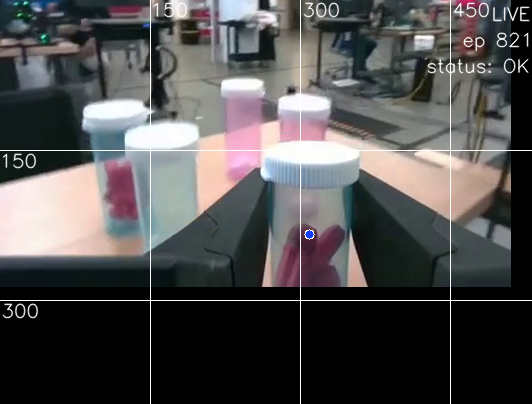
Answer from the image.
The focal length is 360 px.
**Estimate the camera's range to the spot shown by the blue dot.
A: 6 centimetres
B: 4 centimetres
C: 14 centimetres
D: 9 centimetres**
D

